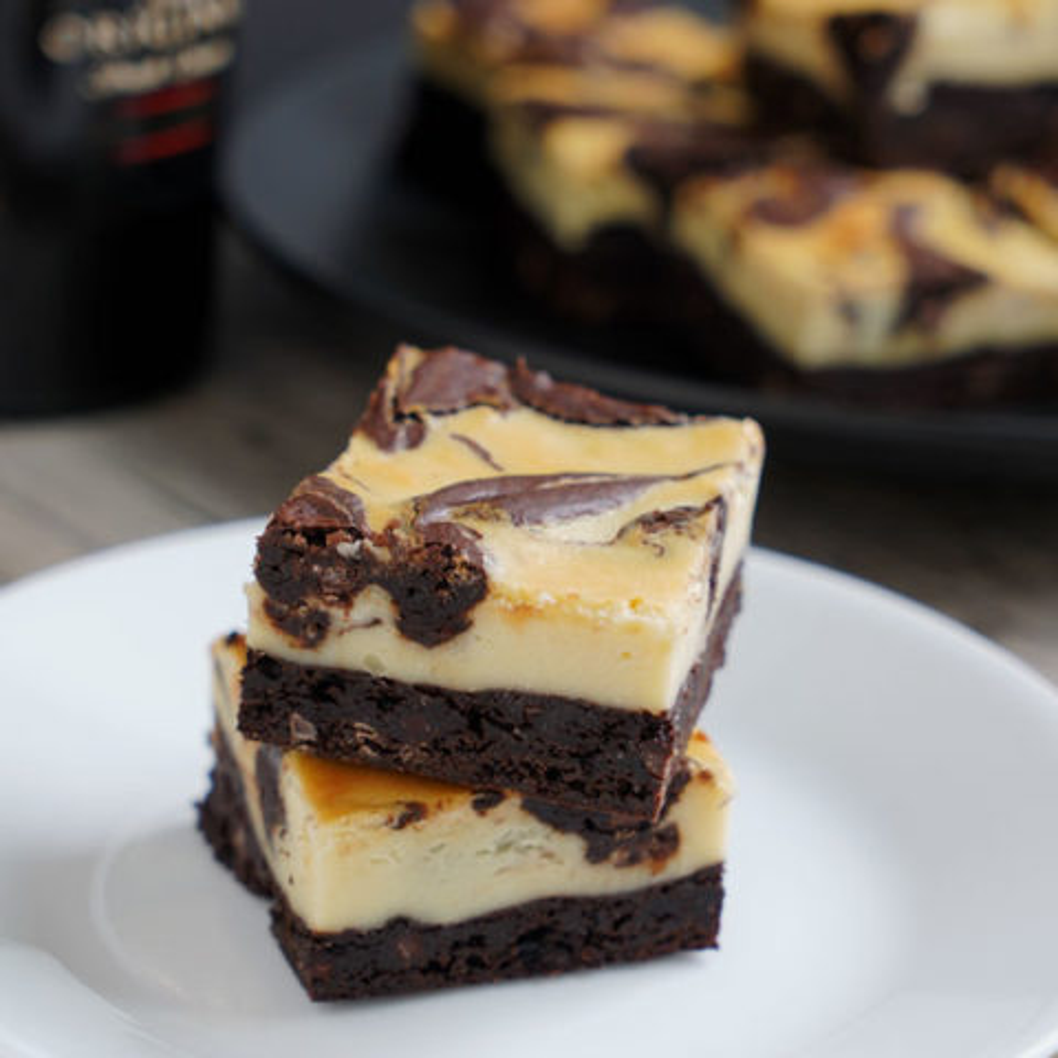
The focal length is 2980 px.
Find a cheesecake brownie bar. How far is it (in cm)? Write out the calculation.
Position in the image: (457, 867)
Endpoints: (201, 827), (721, 898)
Size in the image = √((721 - 201)² + (898 - 827)²) = 525 px
True size ≈ 6.0 cm
Distance = focal length · true size / size in the image = 2980 · 6.0 / 525 = 34.1 cm
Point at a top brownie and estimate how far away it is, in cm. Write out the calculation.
Position in the image: (503, 571)
Endpoints: (252, 624), (750, 519)
Size in the image = √((750 - 252)² + (624 - 519)²) = 509 px
True size ≈ 5.7 cm
Distance = focal length · true size / size in the image = 2980 · 5.7 / 509 = 33.4 cm
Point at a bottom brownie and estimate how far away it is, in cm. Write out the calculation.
Position in the image: (463, 940)
Endpoints: (217, 856), (715, 944)
Size in the image = √((715 - 217)² + (944 - 856)²) = 506 px
True size ≈ 5.9 cm
Distance = focal length · true size / size in the image = 2980 · 5.9 / 506 = 34.7 cm
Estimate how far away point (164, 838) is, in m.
0.36
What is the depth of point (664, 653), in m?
0.33
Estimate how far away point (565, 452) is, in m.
0.35
